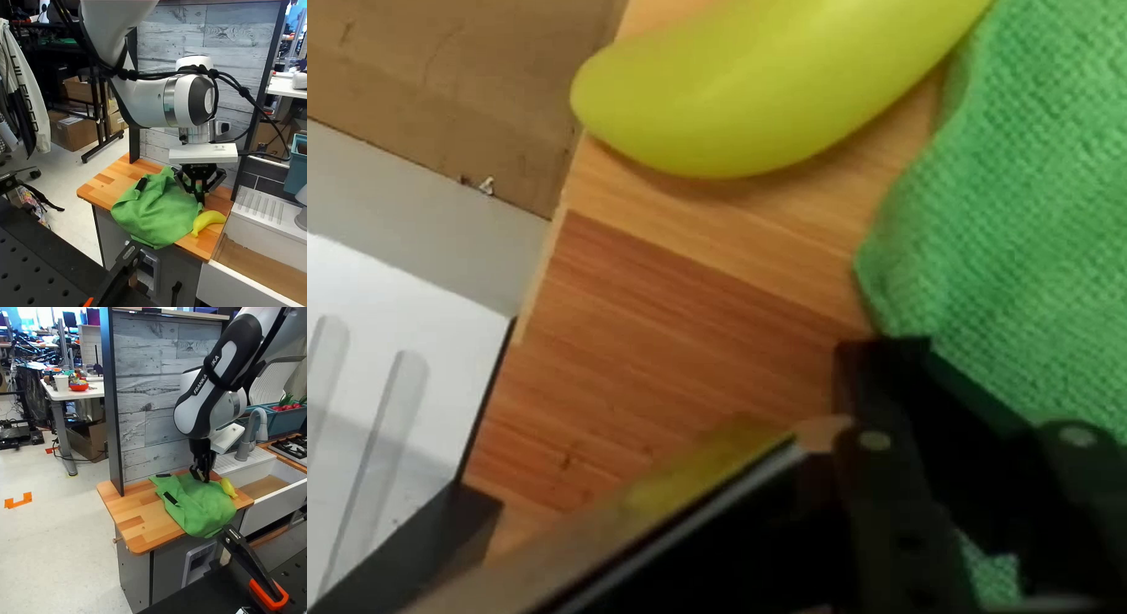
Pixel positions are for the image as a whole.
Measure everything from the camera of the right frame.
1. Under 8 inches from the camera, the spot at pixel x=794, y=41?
Yes
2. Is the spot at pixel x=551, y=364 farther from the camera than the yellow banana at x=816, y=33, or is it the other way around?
The spot at pixel x=551, y=364
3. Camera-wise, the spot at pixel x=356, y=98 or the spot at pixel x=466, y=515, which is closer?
The spot at pixel x=466, y=515
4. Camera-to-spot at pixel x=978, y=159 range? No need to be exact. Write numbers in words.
Six inches
